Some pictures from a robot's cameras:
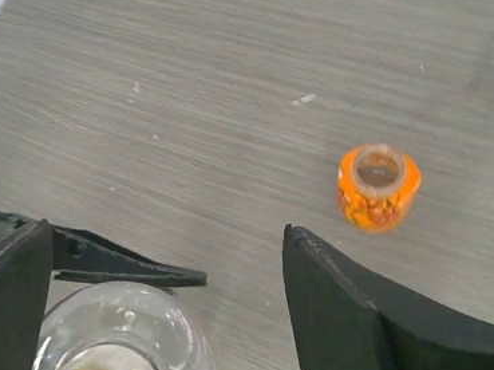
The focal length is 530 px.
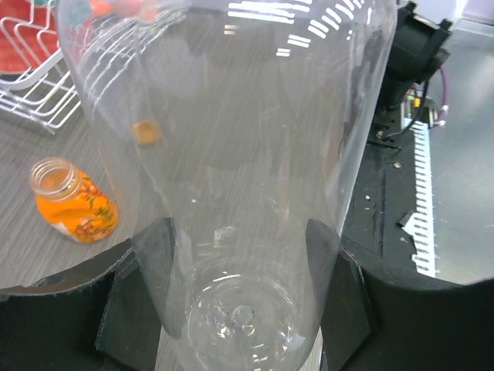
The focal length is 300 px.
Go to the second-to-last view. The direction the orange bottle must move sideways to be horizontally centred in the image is left.
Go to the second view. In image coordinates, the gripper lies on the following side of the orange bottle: right.
